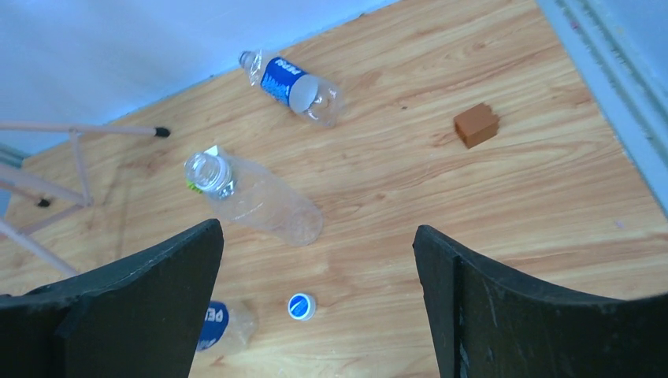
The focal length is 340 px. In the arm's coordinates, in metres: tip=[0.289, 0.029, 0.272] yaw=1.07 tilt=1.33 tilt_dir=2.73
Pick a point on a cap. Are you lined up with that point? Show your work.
Cap: at (302, 302)
Where the gripper would land if lowered vertically: (414, 297)
Error right in the image: about -0.128 m
Error up in the image: about 0.000 m
Image right, in the arm's axes = (cos(yaw), sin(yaw)) = (cos(1.07), sin(1.07)) = (0.480, 0.877)
Image up, in the arm's axes = (-sin(yaw), cos(yaw)) = (-0.877, 0.480)
Move = error right * image right + error up * image up = -0.128 * (0.480, 0.877) + 0.000 * (-0.877, 0.480) = (-0.061, -0.112) m
Goal = tip + move = (0.289, 0.029) + (-0.061, -0.112) = (0.228, -0.083) m
Length of the move = sqrt((-0.061)^2 + (-0.112)^2) = 0.128 m
Lined up (within 0.02 m)? 0.128 >= 0.02, so no
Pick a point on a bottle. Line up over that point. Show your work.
Bottle: at (307, 94)
Where the gripper would land if lowered vertically: (414, 297)
Error right in the image: about -0.113 m
Error up in the image: about 0.280 m
Image right, in the arm's axes = (cos(yaw), sin(yaw)) = (cos(1.07), sin(1.07)) = (0.480, 0.877)
Image up, in the arm's axes = (-sin(yaw), cos(yaw)) = (-0.877, 0.480)
Move = error right * image right + error up * image up = -0.113 * (0.480, 0.877) + 0.280 * (-0.877, 0.480) = (-0.300, 0.035) m
Goal = tip + move = (0.289, 0.029) + (-0.300, 0.035) = (-0.011, 0.064) m
Length of the move = sqrt((-0.300)^2 + 0.035^2) = 0.302 m
Lined up already (within 0.02 m)? 0.302 >= 0.02, so no
